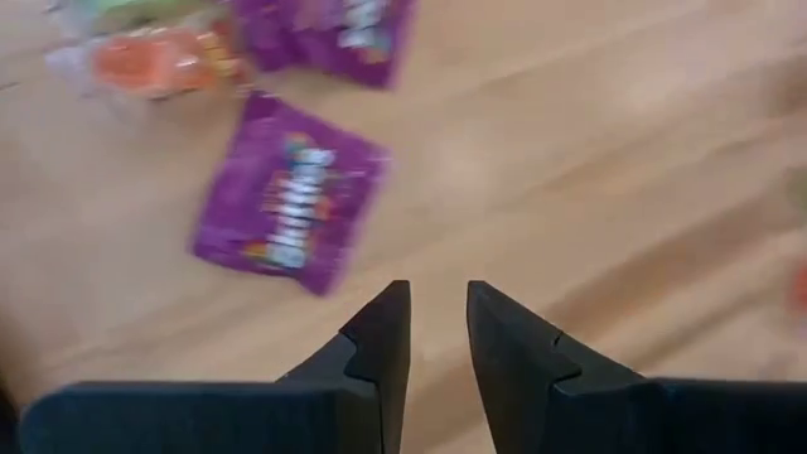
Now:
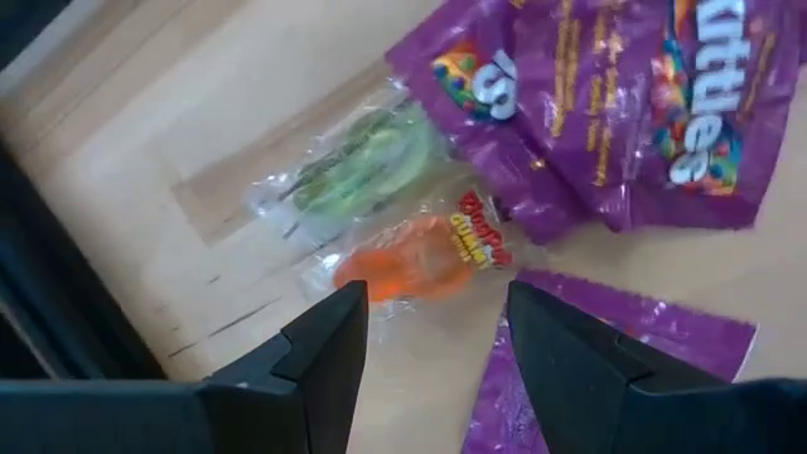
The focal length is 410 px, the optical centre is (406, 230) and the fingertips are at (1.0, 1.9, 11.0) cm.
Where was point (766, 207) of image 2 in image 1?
[400, 78]
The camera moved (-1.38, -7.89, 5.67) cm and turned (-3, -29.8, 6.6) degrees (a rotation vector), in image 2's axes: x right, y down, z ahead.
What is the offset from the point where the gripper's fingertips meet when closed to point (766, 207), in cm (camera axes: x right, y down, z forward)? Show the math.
Same point in image 1: (400, 78)
Lens distortion: small
Without the rotation = (400, 78) rotated by (3, 29.8, -6.6) degrees = (612, 19)
Parallax in y = 19 - 207 = -188 px
Pixels from centre = 19 - 230 = -211 px
Depth = (focal length * move down - pixels from centre * move ahead) / parallax = (410 * (-7.89) - (-211) * 5.67) / (-188) = (-3234.9 - (-1196.37)) / (-188) = -2038.53 / (-188) = 10.8 cm
Right of the camera = (x - centre x) * depth / focal length = (766 - 406) * 10.8 / 410 = 9.5 cm
Down from the camera = (y - centre y) * depth / focal length = (207 - 230) * 10.8 / 410 = -0.6 cm
Offset = (right, down, depth) - fingertips = (9.5, -0.6, 10.8) - (1.0, 1.9, 11.0) = (8.5, -2.5, -0.2) cm
Is that point where the fingertips would close? no
